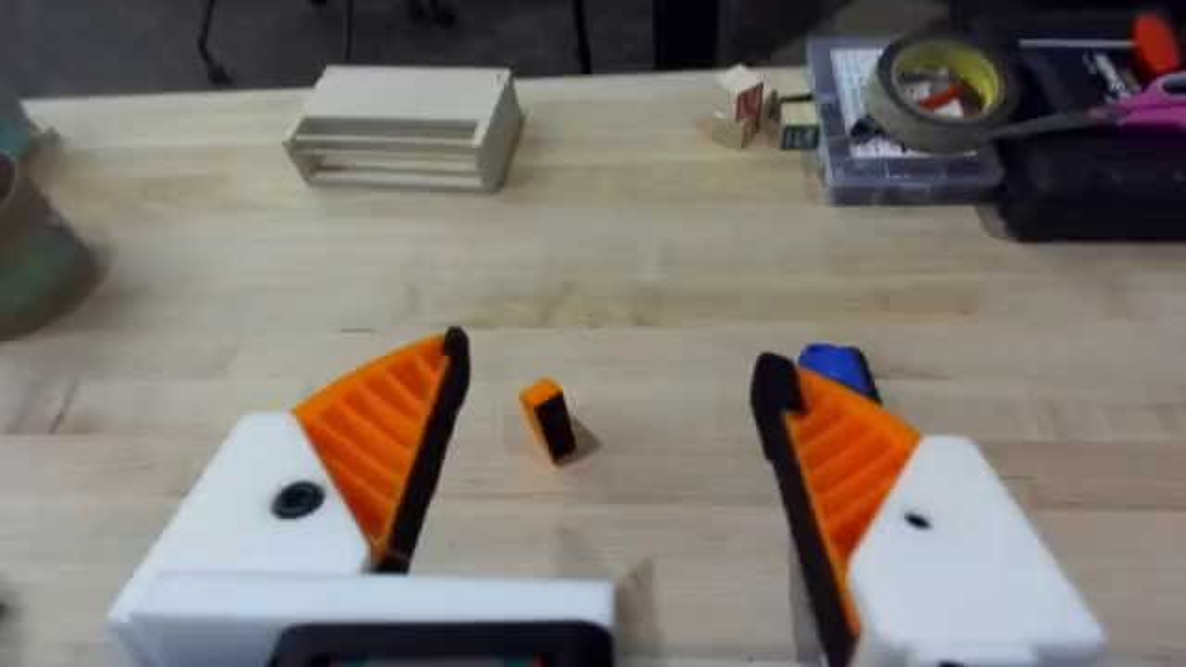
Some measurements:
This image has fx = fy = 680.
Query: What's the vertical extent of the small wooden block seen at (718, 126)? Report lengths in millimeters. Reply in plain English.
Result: It stands 24 millimeters high.
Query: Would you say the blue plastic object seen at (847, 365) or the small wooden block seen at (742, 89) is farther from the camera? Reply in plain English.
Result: My answer is the small wooden block.
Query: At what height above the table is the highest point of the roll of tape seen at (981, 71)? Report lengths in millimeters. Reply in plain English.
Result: Its top is 76 millimeters up.
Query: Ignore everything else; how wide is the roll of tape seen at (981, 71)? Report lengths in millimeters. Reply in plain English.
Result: roughly 102 millimeters
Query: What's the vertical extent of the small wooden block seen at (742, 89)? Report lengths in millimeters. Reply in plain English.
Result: It's 59 millimeters tall.
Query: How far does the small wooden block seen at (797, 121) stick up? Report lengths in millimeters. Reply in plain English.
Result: It stands 30 millimeters high.
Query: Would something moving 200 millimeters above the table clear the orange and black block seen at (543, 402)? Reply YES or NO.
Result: YES
